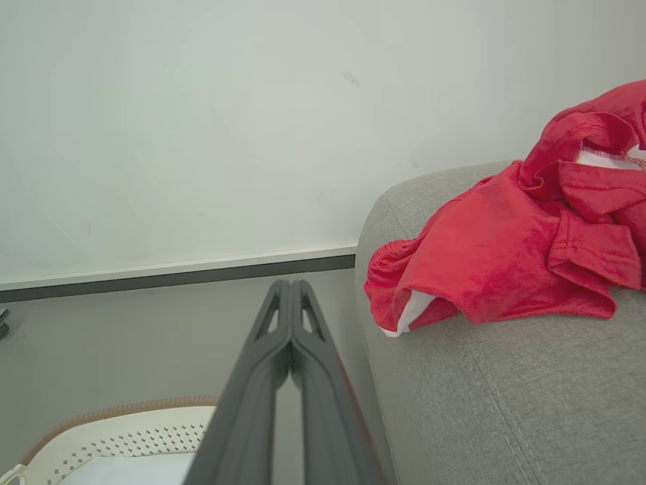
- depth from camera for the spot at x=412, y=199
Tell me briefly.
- Looks like 42.7 centimetres.
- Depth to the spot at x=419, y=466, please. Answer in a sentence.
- Its depth is about 26.1 centimetres.
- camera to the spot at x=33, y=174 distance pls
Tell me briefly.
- Depth: 66.4 centimetres.
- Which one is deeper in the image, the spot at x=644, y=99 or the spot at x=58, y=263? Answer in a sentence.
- The spot at x=58, y=263 is deeper.
